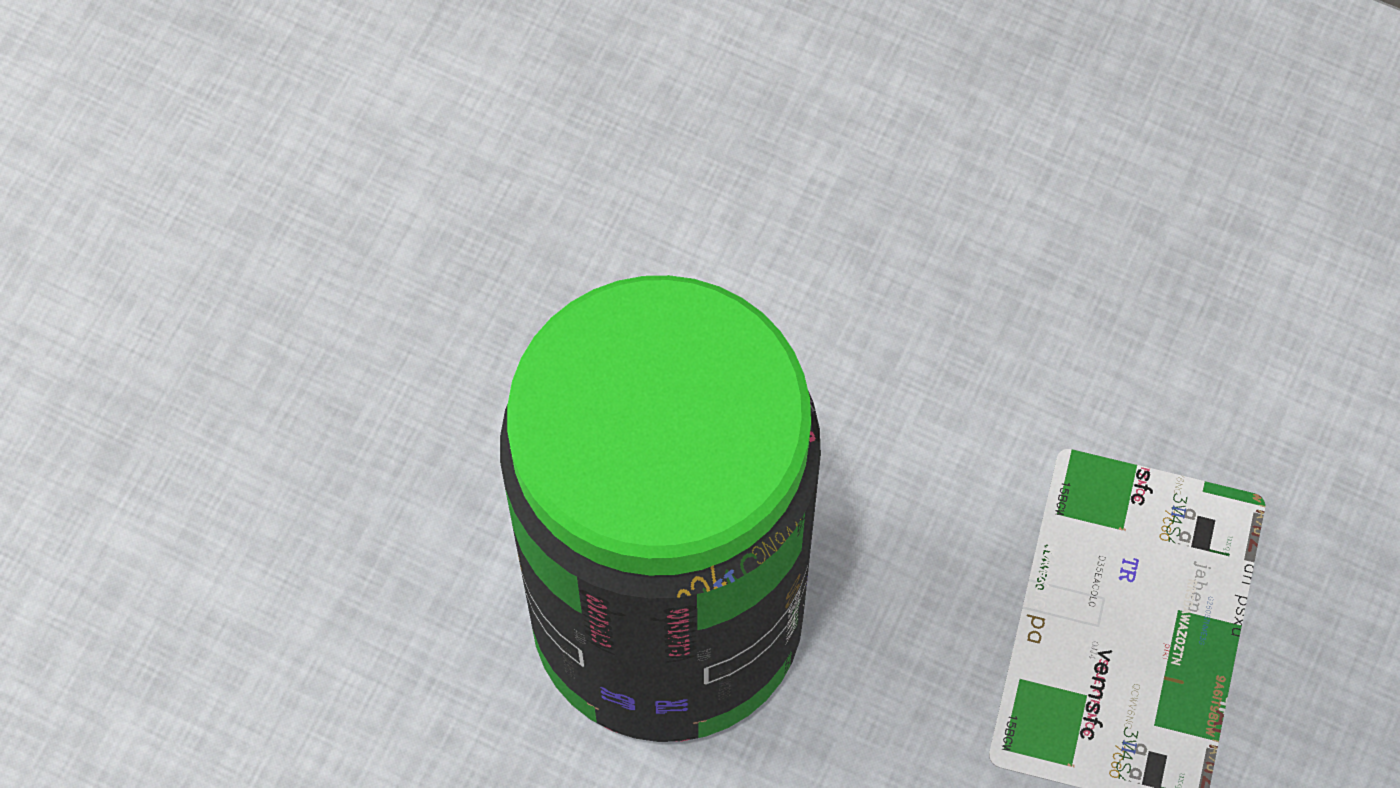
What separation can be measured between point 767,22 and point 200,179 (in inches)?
6.25

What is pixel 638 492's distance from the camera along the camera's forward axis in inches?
22.51

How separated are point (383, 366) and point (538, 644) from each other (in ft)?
0.31

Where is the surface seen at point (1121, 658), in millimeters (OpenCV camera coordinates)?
(105, 66, 705)

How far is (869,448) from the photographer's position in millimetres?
726

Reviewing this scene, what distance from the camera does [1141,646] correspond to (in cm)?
70.6

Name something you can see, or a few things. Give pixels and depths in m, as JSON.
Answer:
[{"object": "jar", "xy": [662, 504], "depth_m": 0.571}]

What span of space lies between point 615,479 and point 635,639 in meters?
0.05

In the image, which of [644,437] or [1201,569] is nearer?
[644,437]

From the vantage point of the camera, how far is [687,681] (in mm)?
644

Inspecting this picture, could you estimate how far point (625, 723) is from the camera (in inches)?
26.82

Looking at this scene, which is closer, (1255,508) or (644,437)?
(644,437)

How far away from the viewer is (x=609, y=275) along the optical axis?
744 mm

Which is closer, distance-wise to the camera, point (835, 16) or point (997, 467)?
point (997, 467)

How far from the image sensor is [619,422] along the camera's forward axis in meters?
0.58

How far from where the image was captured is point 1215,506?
0.72 meters

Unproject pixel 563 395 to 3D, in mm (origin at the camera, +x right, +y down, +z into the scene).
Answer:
(-28, 0, 580)

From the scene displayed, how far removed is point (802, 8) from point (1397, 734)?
24.9 centimetres
